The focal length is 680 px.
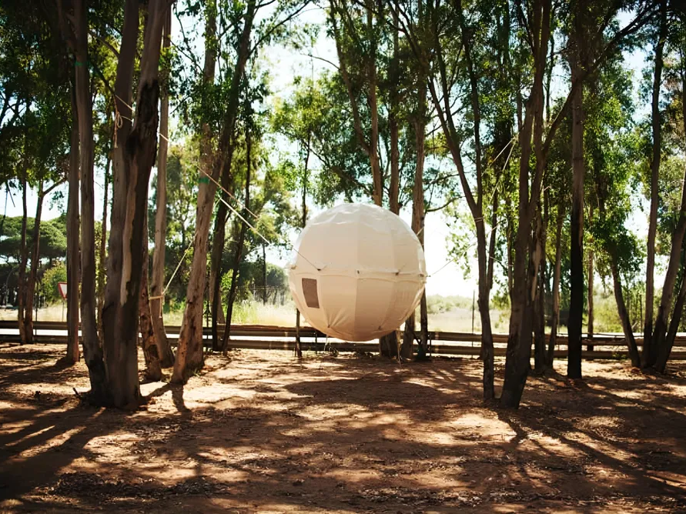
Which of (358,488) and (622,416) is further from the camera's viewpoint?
(622,416)

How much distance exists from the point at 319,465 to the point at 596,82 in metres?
12.8

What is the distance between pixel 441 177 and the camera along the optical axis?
25.1 m

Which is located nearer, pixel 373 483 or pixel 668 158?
pixel 373 483

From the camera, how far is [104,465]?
734cm

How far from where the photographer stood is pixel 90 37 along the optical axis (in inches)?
729

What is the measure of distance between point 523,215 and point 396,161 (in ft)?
31.3

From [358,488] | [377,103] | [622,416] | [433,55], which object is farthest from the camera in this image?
[377,103]

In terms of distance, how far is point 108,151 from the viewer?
65.5 ft

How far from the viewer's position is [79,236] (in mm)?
16717

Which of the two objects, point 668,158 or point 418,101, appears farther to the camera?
point 668,158

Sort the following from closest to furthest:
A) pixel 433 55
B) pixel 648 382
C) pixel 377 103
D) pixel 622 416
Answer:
pixel 622 416 < pixel 433 55 < pixel 648 382 < pixel 377 103

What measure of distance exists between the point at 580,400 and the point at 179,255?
28390 millimetres

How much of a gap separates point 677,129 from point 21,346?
839 inches

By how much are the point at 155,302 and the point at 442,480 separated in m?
10.2

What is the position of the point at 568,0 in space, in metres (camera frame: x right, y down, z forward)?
(3.89, -4.43, 11.67)

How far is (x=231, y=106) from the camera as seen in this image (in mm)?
15057

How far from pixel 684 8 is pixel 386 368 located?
10.7 metres

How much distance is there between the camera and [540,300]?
16.8 meters

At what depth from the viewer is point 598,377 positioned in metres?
16.6

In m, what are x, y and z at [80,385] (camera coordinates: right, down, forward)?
(-5.09, 2.48, 13.29)

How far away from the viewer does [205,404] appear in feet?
38.3

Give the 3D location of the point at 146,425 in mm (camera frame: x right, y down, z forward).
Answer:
(-2774, 2378, 9671)
